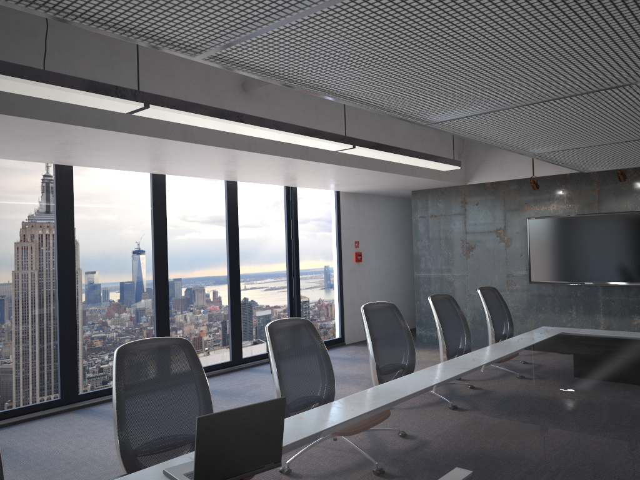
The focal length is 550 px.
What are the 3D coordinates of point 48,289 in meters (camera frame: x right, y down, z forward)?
(-2.80, 0.51, 5.72)

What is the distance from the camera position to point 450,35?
1.94m

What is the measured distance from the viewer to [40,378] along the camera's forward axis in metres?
5.63

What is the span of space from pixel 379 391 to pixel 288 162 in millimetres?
3340

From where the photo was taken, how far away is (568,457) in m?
2.14

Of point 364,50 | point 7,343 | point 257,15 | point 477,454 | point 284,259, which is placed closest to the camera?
point 257,15

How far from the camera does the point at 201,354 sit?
7.14 m

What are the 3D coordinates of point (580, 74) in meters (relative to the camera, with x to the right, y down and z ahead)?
(1.15, -0.73, 2.44)

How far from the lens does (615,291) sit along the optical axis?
24.0 ft

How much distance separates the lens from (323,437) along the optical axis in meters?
2.47

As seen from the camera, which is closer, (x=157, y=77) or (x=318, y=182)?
(x=157, y=77)

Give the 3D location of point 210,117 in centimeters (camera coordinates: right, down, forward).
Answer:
(-71, -79, 360)

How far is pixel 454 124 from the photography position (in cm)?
334

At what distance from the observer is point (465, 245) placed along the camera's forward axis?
344 inches

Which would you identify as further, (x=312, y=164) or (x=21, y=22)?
(x=312, y=164)

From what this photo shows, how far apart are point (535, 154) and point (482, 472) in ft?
10.6

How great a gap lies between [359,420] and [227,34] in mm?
1838

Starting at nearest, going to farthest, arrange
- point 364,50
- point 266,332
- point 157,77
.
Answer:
point 364,50
point 266,332
point 157,77

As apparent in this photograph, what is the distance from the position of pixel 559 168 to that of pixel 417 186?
6.78ft

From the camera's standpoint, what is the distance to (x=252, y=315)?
308 inches

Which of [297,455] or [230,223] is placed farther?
[230,223]

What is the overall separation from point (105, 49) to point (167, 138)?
81cm

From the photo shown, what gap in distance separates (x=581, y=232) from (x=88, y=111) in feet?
20.7
